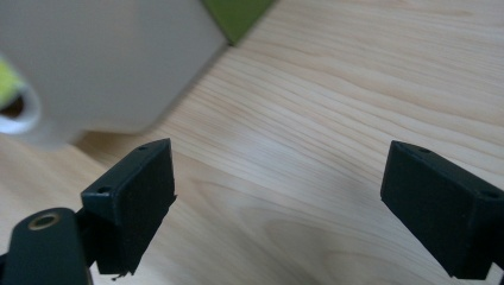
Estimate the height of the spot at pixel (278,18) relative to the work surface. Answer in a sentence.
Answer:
Its height is 0.0 cm.
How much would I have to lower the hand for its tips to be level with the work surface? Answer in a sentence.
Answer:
I'd estimate 3.5 cm.
